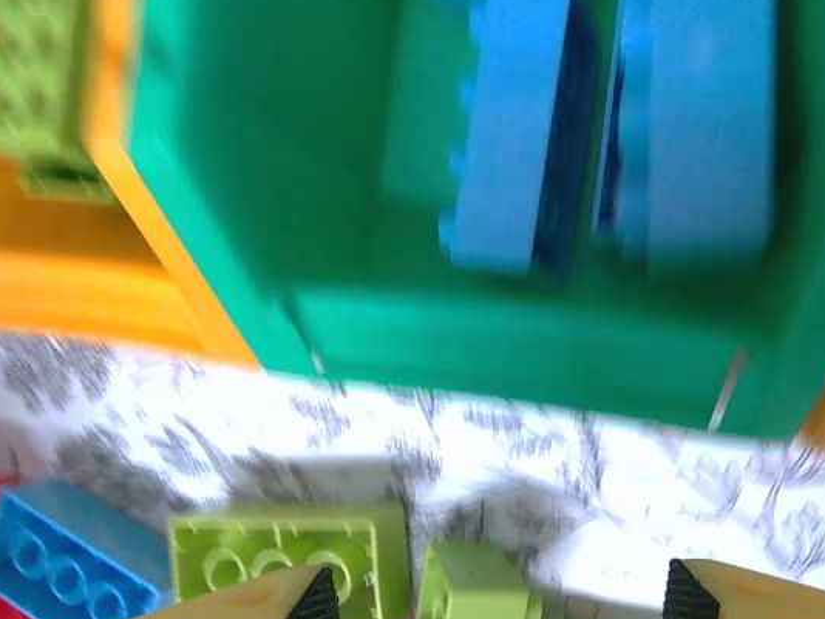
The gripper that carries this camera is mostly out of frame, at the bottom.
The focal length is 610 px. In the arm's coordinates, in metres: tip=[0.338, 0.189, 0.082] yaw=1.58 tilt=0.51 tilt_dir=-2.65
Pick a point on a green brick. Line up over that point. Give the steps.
Green brick: at (478, 607)
Where the gripper would land: (567, 493)
Gap right in the picture ≈ -0.016 m
Gap up in the picture ≈ -0.019 m
Picture right, in the arm's axes = (cos(yaw), sin(yaw)) = (cos(1.58), sin(1.58)) = (-0.009, 1.000)
Picture up, in the arm's axes = (-sin(yaw), cos(yaw)) = (-1.000, -0.009)
Move = gap right × picture right + gap up × picture up = -0.016 × (-0.009, 1.000) + (-0.019) × (-1.000, -0.009) = (0.019, -0.016) m
Goal = tip + move = (0.338, 0.189) + (0.019, -0.016) = (0.357, 0.173) m
Length of the move = √(0.019² + (-0.016)²) = 0.025 m
Lined up before moving (within 0.02 m)? 0.025 ≥ 0.02, so no
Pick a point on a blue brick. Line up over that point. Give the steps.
Blue brick: at (79, 565)
Where the gripper would land: (567, 493)
Gap right in the picture ≈ -0.145 m
Gap up in the picture ≈ -0.022 m
Picture right, in the arm's axes = (cos(yaw), sin(yaw)) = (cos(1.58), sin(1.58)) = (-0.009, 1.000)
Picture up, in the arm's axes = (-sin(yaw), cos(yaw)) = (-1.000, -0.009)
Move = gap right × picture right + gap up × picture up = -0.145 × (-0.009, 1.000) + (-0.022) × (-1.000, -0.009) = (0.023, -0.145) m
Goal = tip + move = (0.338, 0.189) + (0.023, -0.145) = (0.361, 0.044) m
Length of the move = √(0.023² + (-0.145)²) = 0.147 m
Lined up before moving (within 0.02 m)? 0.147 ≥ 0.02, so no
